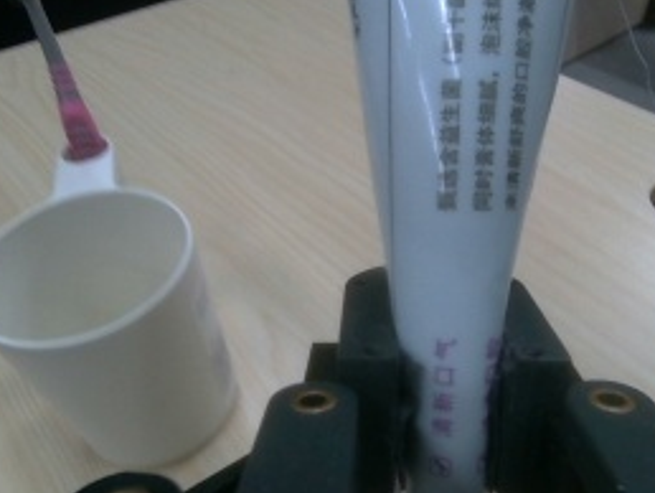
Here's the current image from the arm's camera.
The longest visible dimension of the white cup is 4.5 inches.
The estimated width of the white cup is 2.8 inches.
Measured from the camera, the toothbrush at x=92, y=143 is 9.3 inches away.
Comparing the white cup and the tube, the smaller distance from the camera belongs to the tube.
